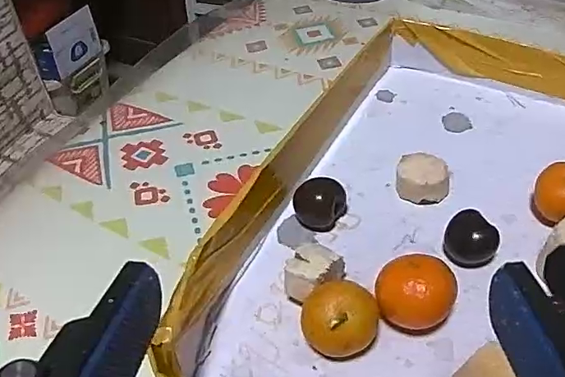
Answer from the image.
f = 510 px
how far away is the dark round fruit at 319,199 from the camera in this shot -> 26.5 centimeters from the camera.
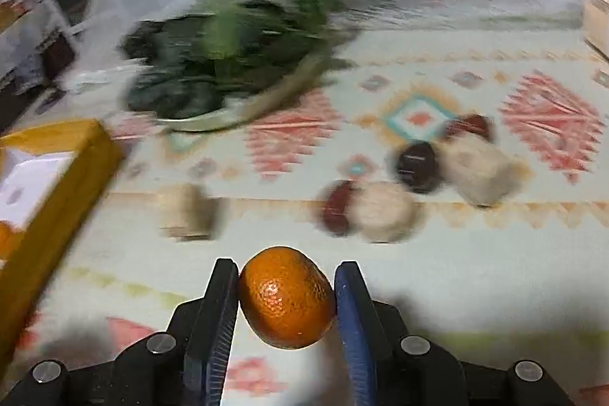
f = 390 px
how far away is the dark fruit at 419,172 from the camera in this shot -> 19.0 centimeters from the camera.
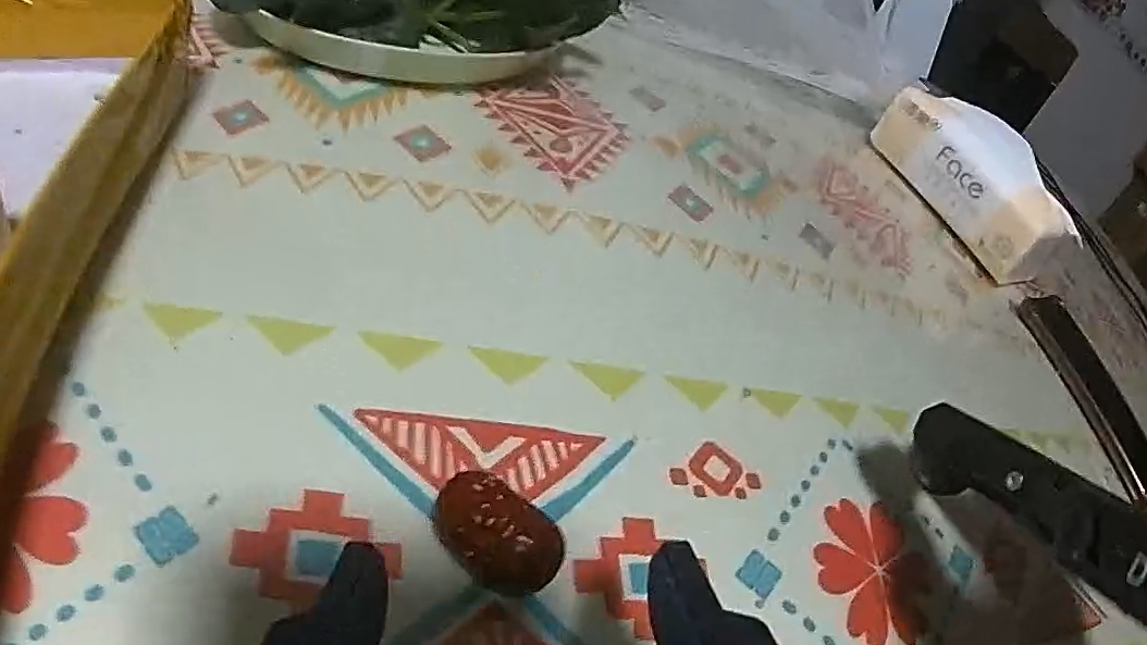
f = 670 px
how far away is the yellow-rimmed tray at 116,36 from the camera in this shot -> 20.2 centimeters from the camera.
